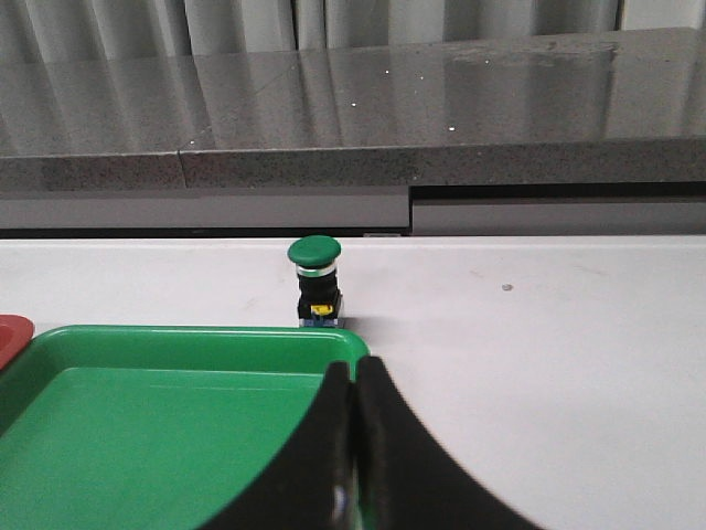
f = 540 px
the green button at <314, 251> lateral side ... Left
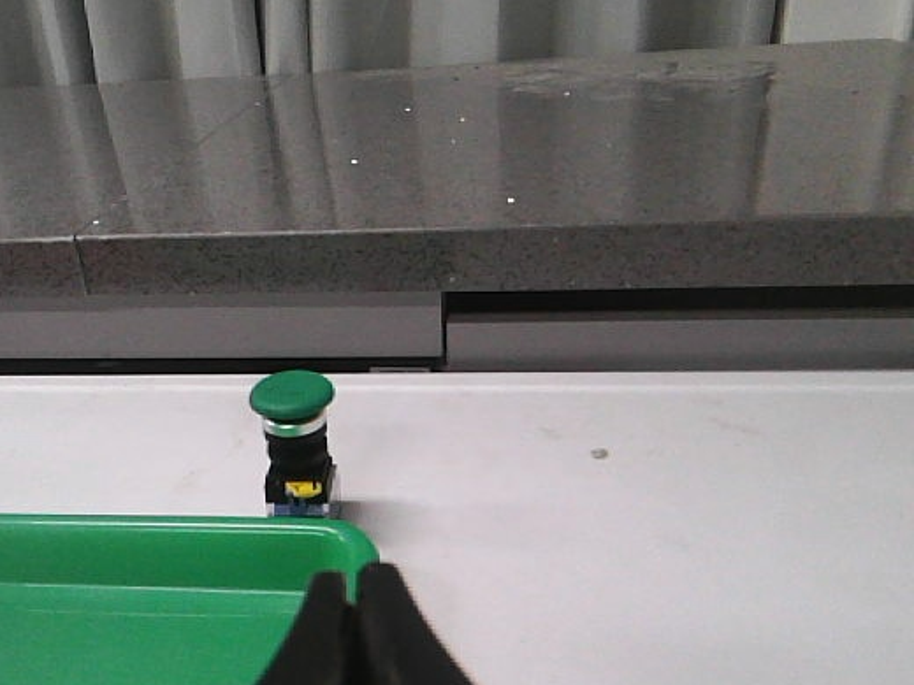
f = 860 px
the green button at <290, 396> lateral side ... Left
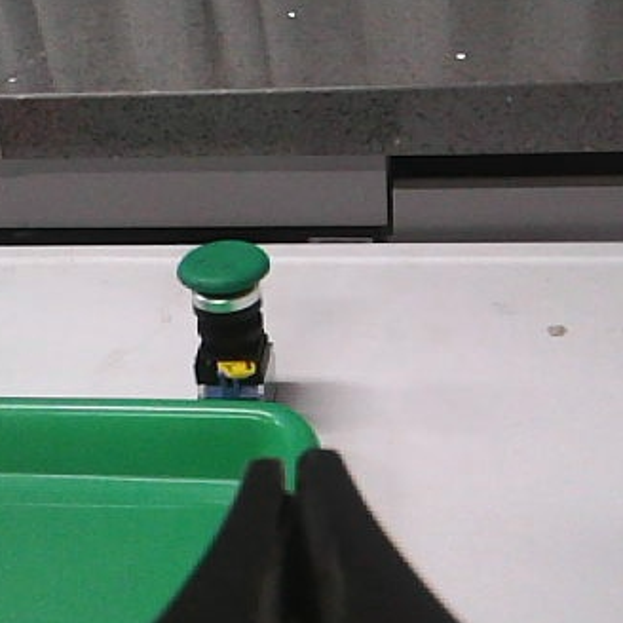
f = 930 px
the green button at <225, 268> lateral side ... Left
